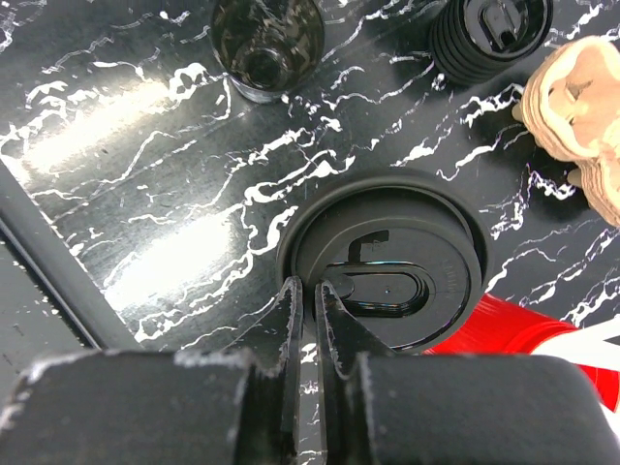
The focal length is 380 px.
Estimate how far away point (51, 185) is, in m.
0.35
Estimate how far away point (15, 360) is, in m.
0.36
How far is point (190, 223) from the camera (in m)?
0.38
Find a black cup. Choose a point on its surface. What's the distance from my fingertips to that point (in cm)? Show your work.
Where the fingertips would meet: at (309, 286), depth ≈ 14.9 cm
Black cup: at (479, 36), depth ≈ 35.1 cm
Ahead = object depth − fingertip depth = 35.1 − 14.9 = 20.2 cm
Right of the fingertips ≈ 15.6 cm
Down from the fingertips ≈ -20.7 cm
Distance = √(ahead² + right² + down²) = √(20.2² + 15.6² + (-20.7)²) = 32.9 cm
